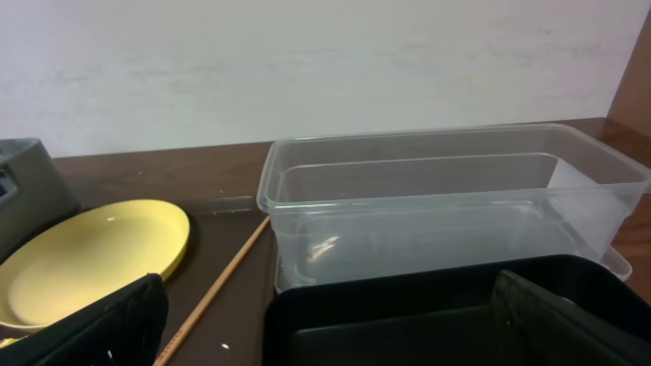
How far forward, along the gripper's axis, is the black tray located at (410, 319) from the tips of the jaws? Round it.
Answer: The black tray located at (410, 319) is 5 inches ahead.
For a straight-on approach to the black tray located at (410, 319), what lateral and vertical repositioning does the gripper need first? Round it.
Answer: Adjust 3 inches right and 6 inches down.
